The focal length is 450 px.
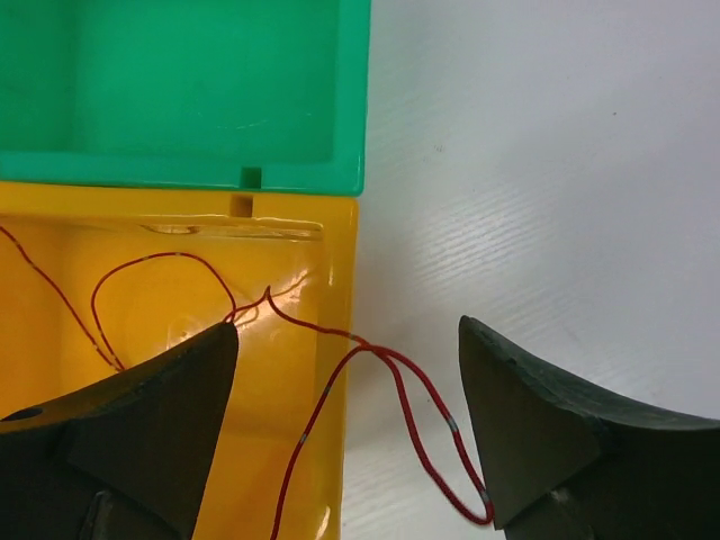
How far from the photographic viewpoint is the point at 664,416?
0.069 meters

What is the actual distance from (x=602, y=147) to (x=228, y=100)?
178 mm

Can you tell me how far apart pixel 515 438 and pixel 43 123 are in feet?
0.765

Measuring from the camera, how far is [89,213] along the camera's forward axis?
0.137m

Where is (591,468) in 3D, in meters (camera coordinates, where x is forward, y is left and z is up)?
(0.063, -0.033, -0.028)

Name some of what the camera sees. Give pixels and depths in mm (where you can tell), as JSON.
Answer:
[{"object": "red strand", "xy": [412, 422]}, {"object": "yellow bin", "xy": [338, 259], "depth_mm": 131}]

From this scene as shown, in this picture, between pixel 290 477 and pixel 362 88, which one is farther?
pixel 290 477

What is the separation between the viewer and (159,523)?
0.091m

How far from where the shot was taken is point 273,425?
21.1 centimetres

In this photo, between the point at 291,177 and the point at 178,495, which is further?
the point at 291,177

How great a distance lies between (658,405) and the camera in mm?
203

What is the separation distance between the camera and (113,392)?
3.42 inches

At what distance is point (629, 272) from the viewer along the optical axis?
20.4 cm

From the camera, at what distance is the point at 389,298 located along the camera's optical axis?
0.211 meters

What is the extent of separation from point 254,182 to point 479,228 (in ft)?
0.376

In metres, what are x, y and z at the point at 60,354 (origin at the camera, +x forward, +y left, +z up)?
(0.217, 0.149, -0.040)

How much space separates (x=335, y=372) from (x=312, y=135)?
12.4cm

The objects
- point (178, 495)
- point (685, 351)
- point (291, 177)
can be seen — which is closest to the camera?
point (178, 495)
